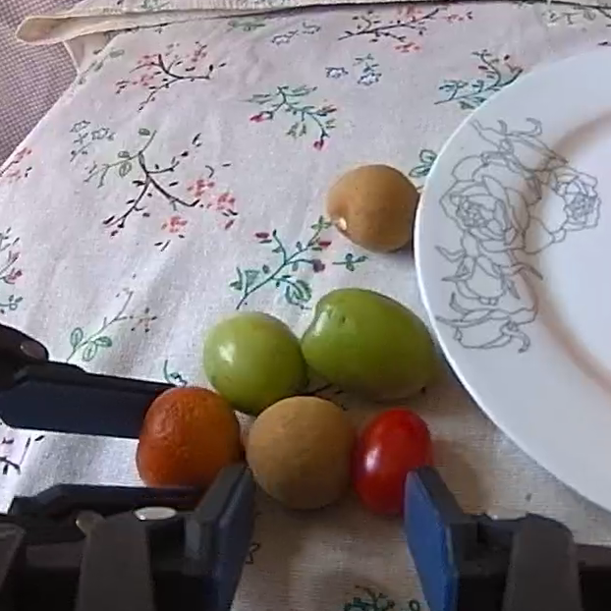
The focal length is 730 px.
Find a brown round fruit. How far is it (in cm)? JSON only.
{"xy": [371, 200], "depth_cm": 22.5}
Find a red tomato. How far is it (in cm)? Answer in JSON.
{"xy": [393, 445], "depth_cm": 16.9}
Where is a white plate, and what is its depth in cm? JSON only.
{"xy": [557, 254], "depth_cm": 21.4}
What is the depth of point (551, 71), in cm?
25.7
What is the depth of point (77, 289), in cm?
26.6
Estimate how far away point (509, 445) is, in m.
0.185
